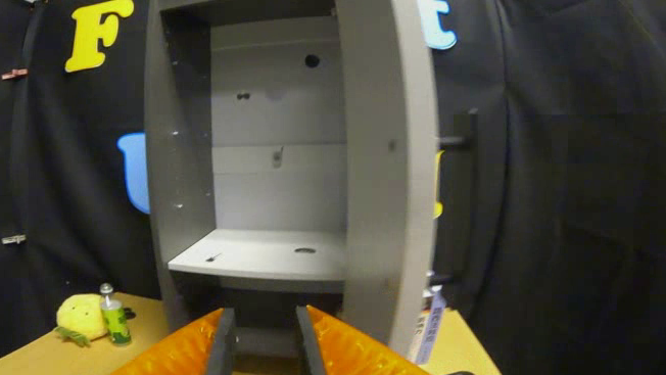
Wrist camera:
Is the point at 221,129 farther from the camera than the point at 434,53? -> no
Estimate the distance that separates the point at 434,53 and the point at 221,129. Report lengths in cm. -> 73
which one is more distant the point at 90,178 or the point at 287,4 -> point at 90,178
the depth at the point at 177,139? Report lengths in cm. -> 59
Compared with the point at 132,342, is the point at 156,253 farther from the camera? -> no
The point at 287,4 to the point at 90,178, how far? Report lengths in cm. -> 84
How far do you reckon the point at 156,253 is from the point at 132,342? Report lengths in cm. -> 39
